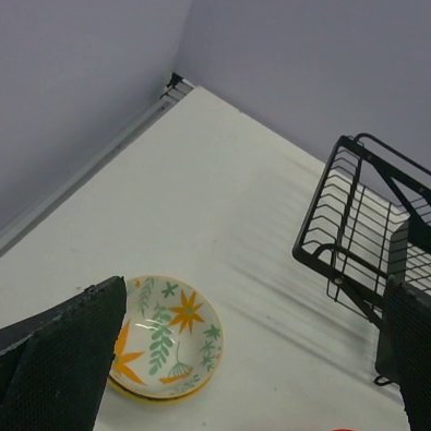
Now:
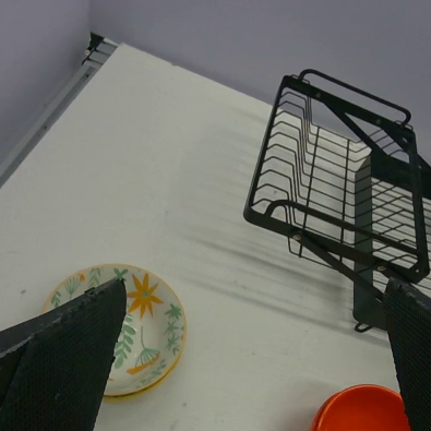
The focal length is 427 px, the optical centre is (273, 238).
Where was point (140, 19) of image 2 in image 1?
[218, 67]
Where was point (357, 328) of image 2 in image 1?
[376, 381]
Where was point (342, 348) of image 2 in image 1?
[359, 398]
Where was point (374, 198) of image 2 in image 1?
[407, 260]
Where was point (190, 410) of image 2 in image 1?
[210, 429]
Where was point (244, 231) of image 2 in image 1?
[284, 271]
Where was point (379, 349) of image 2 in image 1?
[395, 405]
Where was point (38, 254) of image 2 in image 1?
[97, 258]
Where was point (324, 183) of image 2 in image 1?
[364, 238]
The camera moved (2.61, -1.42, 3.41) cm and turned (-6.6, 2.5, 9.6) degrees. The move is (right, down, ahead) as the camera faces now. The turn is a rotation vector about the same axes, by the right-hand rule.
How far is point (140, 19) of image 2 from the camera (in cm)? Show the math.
Match in image 1: (218, 67)
Lens distortion: small
With the camera's turn undone = (218, 67) rotated by (6.6, -2.5, -9.6) degrees = (162, 20)
Parallax in x = 162 - 140 = 22 px
Pixels from centre = 162 - 273 = -111 px
Depth = (focal length · move right - pixels from centre · move ahead) / parallax = (427 · 2.61 - (-111) · 3.41) / 22 = (1114.47 - (-378.51)) / 22 = 1492.98 / 22 = 67.9 cm
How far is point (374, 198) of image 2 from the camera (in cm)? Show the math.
Match in image 1: (407, 260)
Lens distortion: small
With the camera's turn undone = (407, 260) rotated by (6.6, -2.5, -9.6) degrees = (385, 190)
Parallax in x = 385 - 374 = 11 px
Pixels from centre = 385 - 273 = 112 px
Depth = (focal length · move right - pixels from centre · move ahead) / parallax = (427 · 2.61 - 112 · 3.41) / 11 = (1114.47 - 381.92) / 11 = 732.55 / 11 = 66.6 cm
